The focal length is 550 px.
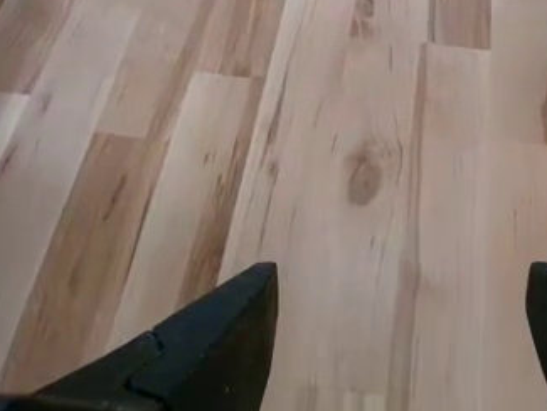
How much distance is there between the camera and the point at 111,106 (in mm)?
329

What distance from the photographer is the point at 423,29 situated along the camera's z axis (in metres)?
0.33

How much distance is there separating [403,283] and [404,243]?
21 mm

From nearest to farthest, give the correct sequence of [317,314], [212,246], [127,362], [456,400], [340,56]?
1. [127,362]
2. [456,400]
3. [317,314]
4. [212,246]
5. [340,56]

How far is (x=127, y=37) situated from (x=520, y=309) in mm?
278

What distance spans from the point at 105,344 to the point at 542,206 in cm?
23.1

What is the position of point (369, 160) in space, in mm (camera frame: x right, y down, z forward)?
(53, -25, 297)

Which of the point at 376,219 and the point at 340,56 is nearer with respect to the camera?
the point at 376,219

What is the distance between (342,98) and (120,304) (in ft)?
0.53

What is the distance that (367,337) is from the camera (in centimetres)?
25.8

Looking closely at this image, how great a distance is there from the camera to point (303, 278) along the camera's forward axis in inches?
10.79

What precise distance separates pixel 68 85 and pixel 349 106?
165 mm

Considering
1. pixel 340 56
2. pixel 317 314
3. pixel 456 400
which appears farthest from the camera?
pixel 340 56

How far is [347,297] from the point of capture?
268 millimetres

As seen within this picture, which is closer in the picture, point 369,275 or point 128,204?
point 369,275

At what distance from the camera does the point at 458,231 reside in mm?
275

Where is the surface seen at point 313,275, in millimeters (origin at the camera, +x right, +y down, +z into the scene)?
(21, 35, 274)

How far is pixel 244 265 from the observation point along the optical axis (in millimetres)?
281

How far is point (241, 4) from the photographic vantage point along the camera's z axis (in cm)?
35.4

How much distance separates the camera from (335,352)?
25.7 cm

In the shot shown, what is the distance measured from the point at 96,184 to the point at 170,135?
47 mm

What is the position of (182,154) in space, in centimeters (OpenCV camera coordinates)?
(-4.9, -2.8, 31.2)

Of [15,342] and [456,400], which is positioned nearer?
[456,400]
